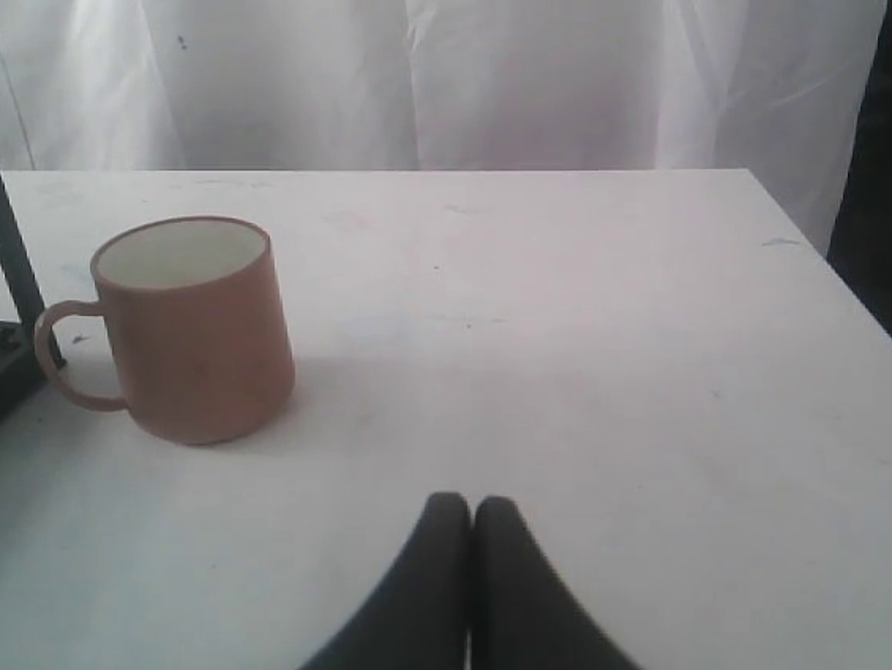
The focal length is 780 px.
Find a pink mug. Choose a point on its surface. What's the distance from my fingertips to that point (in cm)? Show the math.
Where the fingertips would meet: pixel (466, 553), depth ≈ 12.0 cm
Pink mug: pixel (188, 329), depth ≈ 35.2 cm
Ahead = object depth - fingertip depth = 35.2 - 12.0 = 23.2 cm
Right of the fingertips ≈ -12.6 cm
Down from the fingertips ≈ -4.0 cm
Distance = sqrt(ahead^2 + right^2 + down^2) = sqrt(23.2^2 + (-12.6)^2 + (-4.0)^2) = 26.7 cm
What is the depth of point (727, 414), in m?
0.41
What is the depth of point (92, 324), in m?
0.49
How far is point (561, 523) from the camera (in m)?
0.35
